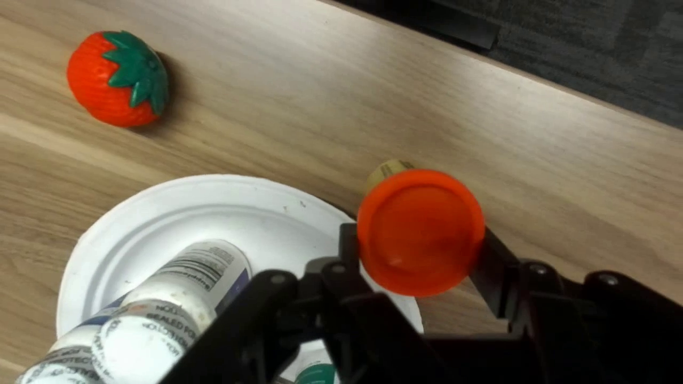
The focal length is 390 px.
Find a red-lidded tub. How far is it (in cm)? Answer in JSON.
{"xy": [419, 226], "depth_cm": 15.3}
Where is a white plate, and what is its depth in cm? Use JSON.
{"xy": [288, 218], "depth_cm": 21.4}
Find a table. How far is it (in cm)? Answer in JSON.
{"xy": [560, 160], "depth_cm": 21.5}
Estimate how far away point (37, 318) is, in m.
0.255
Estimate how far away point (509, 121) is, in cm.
21.2
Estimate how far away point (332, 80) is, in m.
0.213
